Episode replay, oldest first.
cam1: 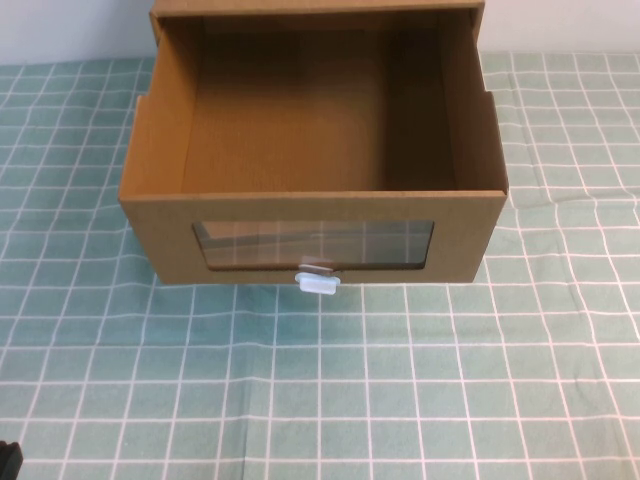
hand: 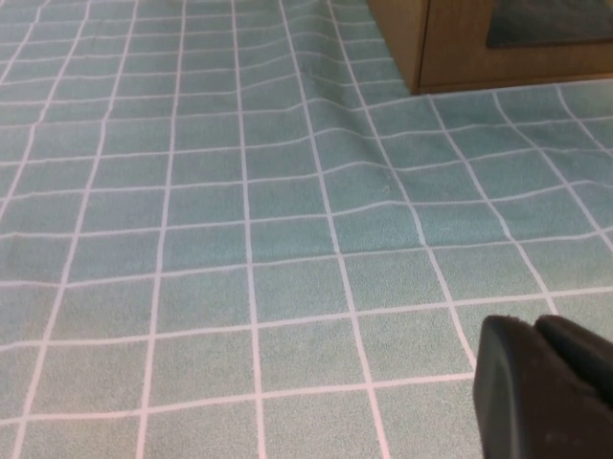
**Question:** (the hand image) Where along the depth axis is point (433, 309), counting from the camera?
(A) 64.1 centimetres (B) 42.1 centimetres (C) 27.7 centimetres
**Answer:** (C)

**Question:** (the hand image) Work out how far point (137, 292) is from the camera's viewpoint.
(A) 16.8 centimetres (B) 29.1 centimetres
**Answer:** (B)

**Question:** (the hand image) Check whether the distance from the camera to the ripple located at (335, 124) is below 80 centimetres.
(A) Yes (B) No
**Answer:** (A)

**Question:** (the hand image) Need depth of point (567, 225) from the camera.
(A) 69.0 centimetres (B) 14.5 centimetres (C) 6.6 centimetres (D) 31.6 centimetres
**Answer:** (D)

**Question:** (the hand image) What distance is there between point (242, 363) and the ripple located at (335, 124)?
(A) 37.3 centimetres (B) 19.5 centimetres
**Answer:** (B)

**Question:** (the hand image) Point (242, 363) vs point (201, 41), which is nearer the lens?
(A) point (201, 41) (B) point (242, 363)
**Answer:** (B)

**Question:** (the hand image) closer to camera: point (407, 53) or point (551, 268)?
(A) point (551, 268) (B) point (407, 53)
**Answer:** (A)

